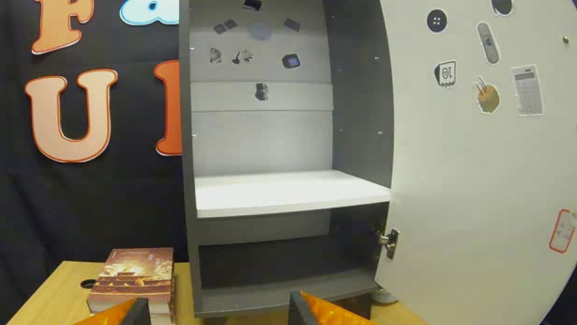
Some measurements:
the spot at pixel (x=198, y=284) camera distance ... 16.8 inches
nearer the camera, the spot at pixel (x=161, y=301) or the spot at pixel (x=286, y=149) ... The spot at pixel (x=161, y=301)
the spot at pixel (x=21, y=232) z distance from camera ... 27.6 inches
